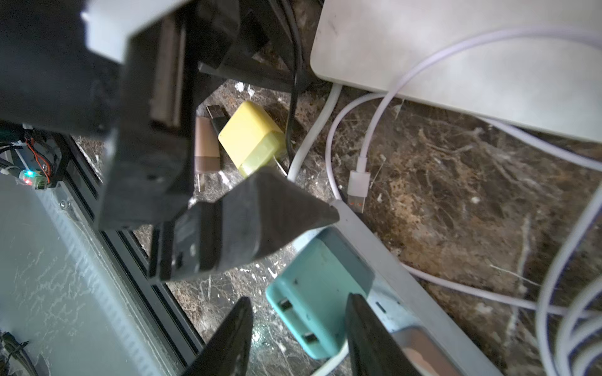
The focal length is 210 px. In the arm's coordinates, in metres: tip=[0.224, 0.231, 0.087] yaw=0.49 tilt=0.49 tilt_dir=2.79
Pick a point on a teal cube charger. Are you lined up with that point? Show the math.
Teal cube charger: at (308, 293)
Spot straight below the gripper: (300, 307)
Gap right in the image ≈ 0.003 m
Gap up in the image ≈ 0.005 m
Image right, in the arm's axes = (cos(yaw), sin(yaw)) = (cos(0.49), sin(0.49)) = (0.882, 0.471)
Image up, in the arm's axes = (-sin(yaw), cos(yaw)) = (-0.471, 0.882)
Move = gap right · image right + gap up · image up = 0.003 · (0.882, 0.471) + 0.005 · (-0.471, 0.882) = (0.000, 0.006) m
Goal = tip + move = (0.224, 0.231) + (0.000, 0.006) = (0.224, 0.237) m
Length of the move = √(0.000² + 0.006²) = 0.006 m
Lined up (within 0.02 m)? 0.006 < 0.02, so yes
